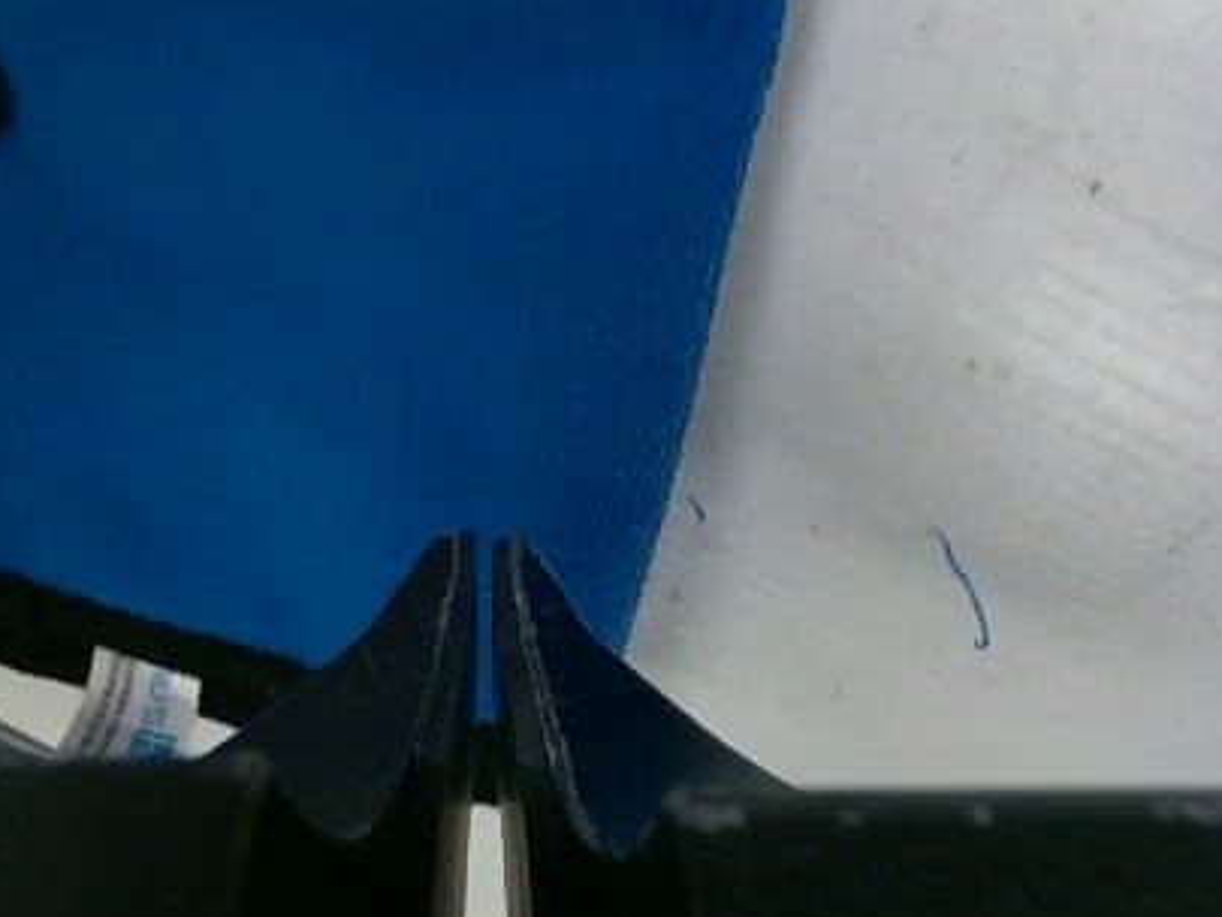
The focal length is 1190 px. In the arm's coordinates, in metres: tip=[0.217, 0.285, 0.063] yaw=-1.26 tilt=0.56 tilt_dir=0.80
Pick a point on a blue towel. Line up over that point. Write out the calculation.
Blue towel: at (324, 276)
Spot straight below the gripper: (557, 440)
Error right in the picture ≈ -0.038 m
Error up in the picture ≈ 0.024 m
Picture right, in the arm's axes = (cos(yaw), sin(yaw)) = (cos(-1.26), sin(-1.26)) = (0.306, -0.952)
Picture up, in the arm's axes = (-sin(yaw), cos(yaw)) = (0.952, 0.306)
Move = error right * picture right + error up * picture up = -0.038 * (0.306, -0.952) + 0.024 * (0.952, 0.306) = (0.011, 0.044) m
New position = tip + move = (0.217, 0.285) + (0.011, 0.044) = (0.228, 0.329) m
Length of the move = sqrt(0.011^2 + 0.044^2) = 0.045 m
Already lined up (within 0.02 m)? 0.045 >= 0.02, so no
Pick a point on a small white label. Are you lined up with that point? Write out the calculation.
Small white label: at (143, 707)
Spot straight below the gripper: (557, 440)
Error right in the picture ≈ -0.070 m
Error up in the picture ≈ -0.054 m
Picture right, in the arm's axes = (cos(yaw), sin(yaw)) = (cos(-1.26), sin(-1.26)) = (0.306, -0.952)
Picture up, in the arm's axes = (-sin(yaw), cos(yaw)) = (0.952, 0.306)
Move = error right * picture right + error up * picture up = -0.070 * (0.306, -0.952) + (-0.054) * (0.952, 0.306) = (-0.073, 0.050) m
New position = tip + move = (0.217, 0.285) + (-0.073, 0.050) = (0.144, 0.335) m
Length of the move = sqrt((-0.073)^2 + 0.050^2) = 0.088 m
Lined up (within 0.02 m)? 0.088 >= 0.02, so no
